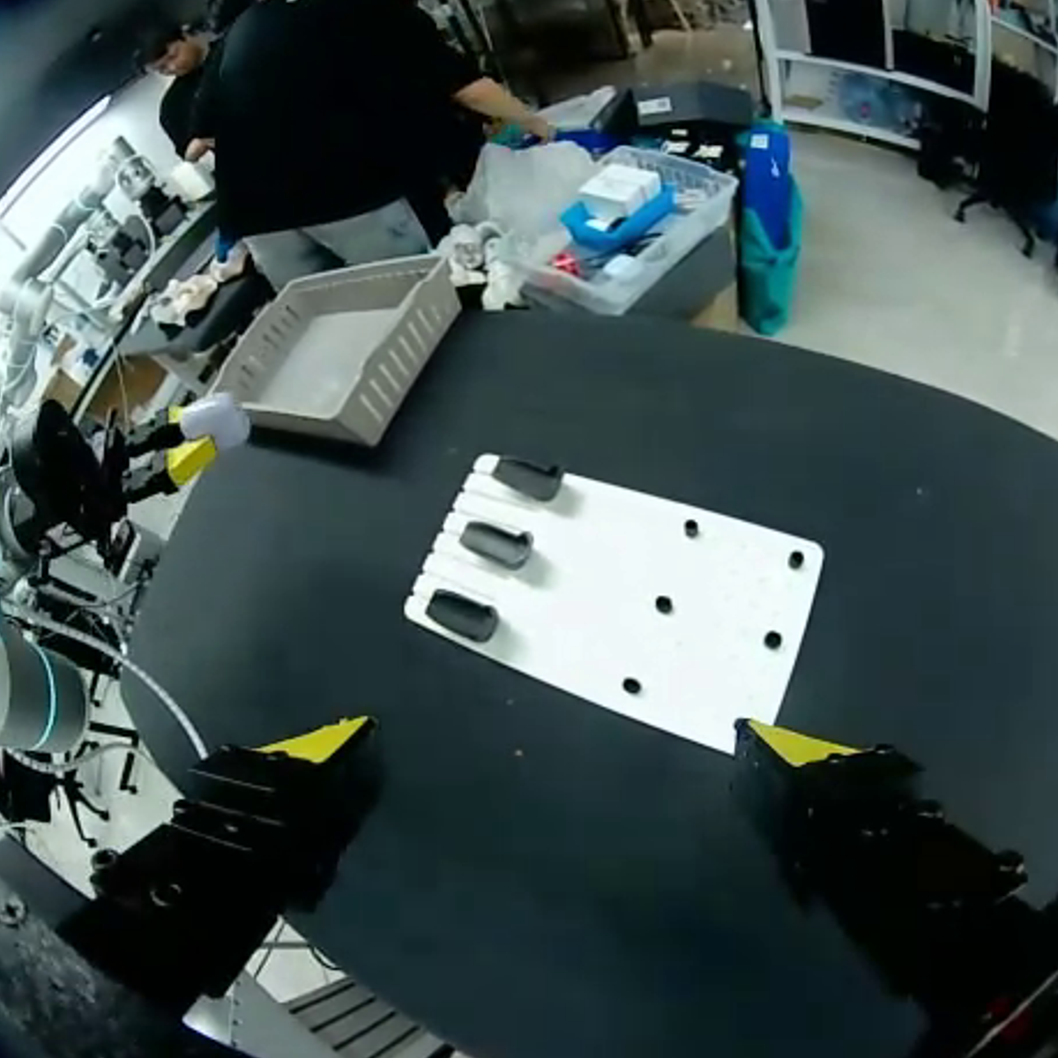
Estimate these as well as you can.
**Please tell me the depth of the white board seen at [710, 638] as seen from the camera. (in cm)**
31.8 cm

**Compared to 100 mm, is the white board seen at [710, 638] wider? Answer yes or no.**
Yes

